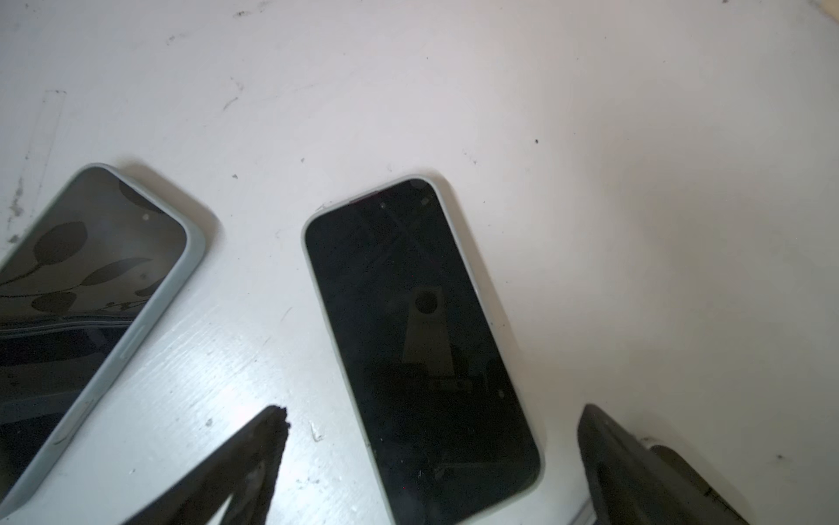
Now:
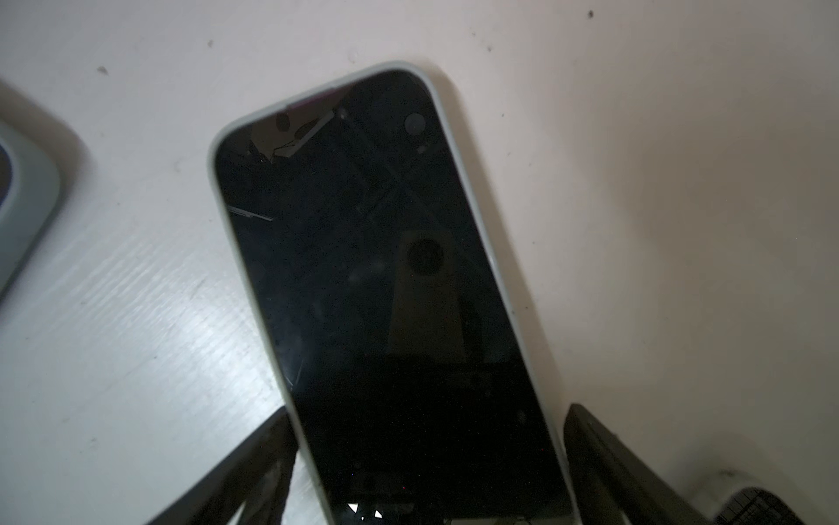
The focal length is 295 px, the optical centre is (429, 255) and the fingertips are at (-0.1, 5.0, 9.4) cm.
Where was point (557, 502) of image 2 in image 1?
[526, 457]
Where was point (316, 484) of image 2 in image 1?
[366, 444]
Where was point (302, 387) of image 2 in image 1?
[357, 380]
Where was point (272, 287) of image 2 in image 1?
[339, 313]
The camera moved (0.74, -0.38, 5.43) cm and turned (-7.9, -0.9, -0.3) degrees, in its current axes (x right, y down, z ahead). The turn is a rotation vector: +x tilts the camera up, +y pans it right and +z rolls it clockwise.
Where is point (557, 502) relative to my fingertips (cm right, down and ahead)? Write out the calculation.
Match in image 1: (526, 457)
Lens distortion: small
Corrected for the turn = (526, 457) rotated by (7.9, 0.9, 0.3) degrees = (522, 403)
Parallax in y = 403 - 502 = -99 px
Pixels from centre = 403 - 255 = 148 px
Depth = (focal length · move down - pixels from centre · move ahead) / parallax = (295 · (-0.38) - 148 · 5.43) / (-99) = (-112.1 - 803.64) / (-99) = -915.74 / (-99) = 9.2 cm
Right of the camera ≈ 4.0 cm
Down from the camera ≈ 7.3 cm
Offset = (right, down, depth) - fingertips = (4.0, 7.3, 9.2) - (-0.1, 5.0, 9.4) = (4.1, 2.3, -0.2) cm
Between the fingers? no
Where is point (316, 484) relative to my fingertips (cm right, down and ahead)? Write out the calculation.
Match in image 1: (366, 444)
Lens distortion: small
Corrected for the turn = (366, 444) rotated by (7.9, 0.9, 0.3) degrees = (374, 390)
Parallax in y = 390 - 484 = -94 px
Pixels from centre = 390 - 255 = 135 px
Depth = (focal length · move down - pixels from centre · move ahead) / parallax = (295 · (-0.38) - 135 · 5.43) / (-94) = (-112.1 - 733.05) / (-94) = -845.15 / (-94) = 9.0 cm
Right of the camera ≈ -3.5 cm
Down from the camera ≈ 6.5 cm
Offset = (right, down, depth) - fingertips = (-3.5, 6.5, 9.0) - (-0.1, 5.0, 9.4) = (-3.4, 1.5, -0.4) cm
Between the fingers? maybe
